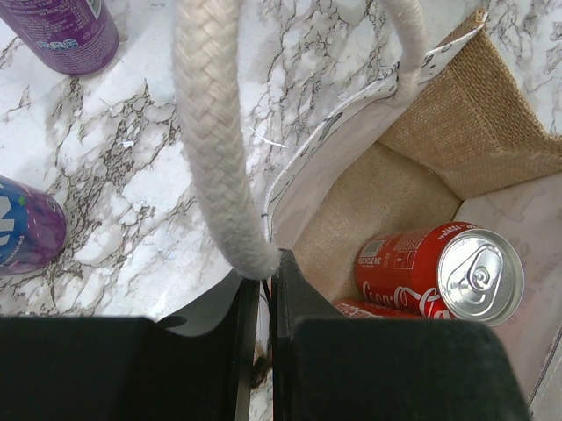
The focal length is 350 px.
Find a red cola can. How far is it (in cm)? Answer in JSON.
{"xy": [450, 271], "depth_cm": 18.7}
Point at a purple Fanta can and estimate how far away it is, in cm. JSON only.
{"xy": [71, 34], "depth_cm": 23.1}
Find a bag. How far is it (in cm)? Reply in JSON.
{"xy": [457, 132], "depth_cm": 21.4}
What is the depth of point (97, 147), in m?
0.276
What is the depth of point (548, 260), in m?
0.203
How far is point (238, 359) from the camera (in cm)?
7.5
